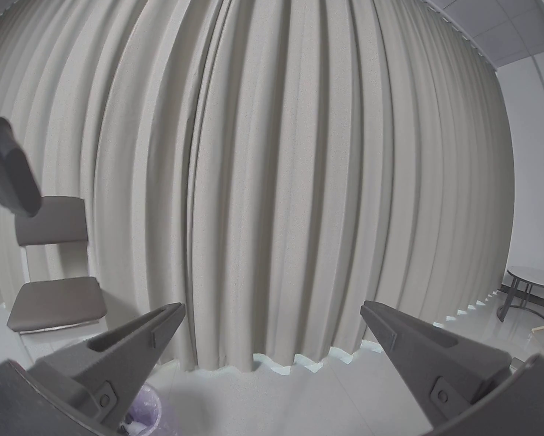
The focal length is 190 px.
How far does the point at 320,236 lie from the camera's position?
78.1cm

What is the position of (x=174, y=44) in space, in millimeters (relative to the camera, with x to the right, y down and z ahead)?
(-402, -708, 552)

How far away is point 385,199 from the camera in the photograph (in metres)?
0.797

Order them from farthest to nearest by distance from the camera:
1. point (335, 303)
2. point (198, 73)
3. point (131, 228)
point (335, 303)
point (131, 228)
point (198, 73)

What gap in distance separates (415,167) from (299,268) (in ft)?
2.433

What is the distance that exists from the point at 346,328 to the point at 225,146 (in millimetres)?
1025

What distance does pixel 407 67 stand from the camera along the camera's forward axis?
726 millimetres

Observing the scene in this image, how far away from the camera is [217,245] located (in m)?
0.697

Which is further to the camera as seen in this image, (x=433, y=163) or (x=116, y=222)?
(x=433, y=163)

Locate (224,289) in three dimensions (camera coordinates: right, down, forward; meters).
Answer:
(-0.194, 0.293, 0.747)

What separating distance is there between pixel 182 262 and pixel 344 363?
980 millimetres

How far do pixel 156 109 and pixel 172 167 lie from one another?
0.766ft

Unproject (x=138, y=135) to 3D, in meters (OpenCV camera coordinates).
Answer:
(-0.553, -0.336, 0.645)

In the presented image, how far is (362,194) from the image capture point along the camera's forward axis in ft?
2.635

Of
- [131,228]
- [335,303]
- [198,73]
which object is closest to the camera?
[198,73]

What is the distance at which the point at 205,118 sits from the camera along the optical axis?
2.028 ft

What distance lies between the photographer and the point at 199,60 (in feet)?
1.883

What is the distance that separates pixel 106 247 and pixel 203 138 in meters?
0.601

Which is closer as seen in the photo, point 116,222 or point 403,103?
point 116,222

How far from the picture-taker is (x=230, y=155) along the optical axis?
27.43 inches

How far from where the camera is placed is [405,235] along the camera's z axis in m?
0.830

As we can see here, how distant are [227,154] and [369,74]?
787 millimetres

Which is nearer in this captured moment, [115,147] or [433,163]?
[115,147]
